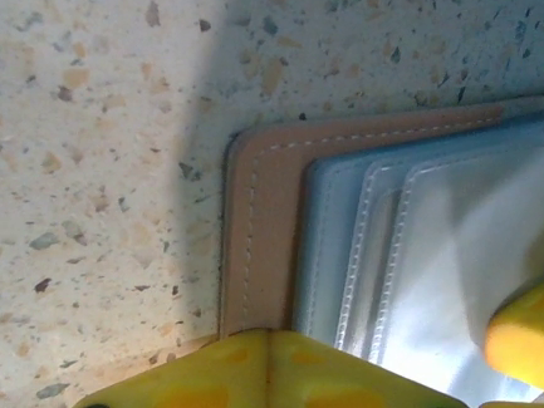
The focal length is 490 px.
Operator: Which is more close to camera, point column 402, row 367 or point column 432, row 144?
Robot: Point column 432, row 144
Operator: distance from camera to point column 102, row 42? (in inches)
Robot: Roughly 2.3 inches
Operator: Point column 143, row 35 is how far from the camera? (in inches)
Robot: Roughly 2.4 inches
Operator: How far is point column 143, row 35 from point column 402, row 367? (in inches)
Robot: Roughly 3.6 inches
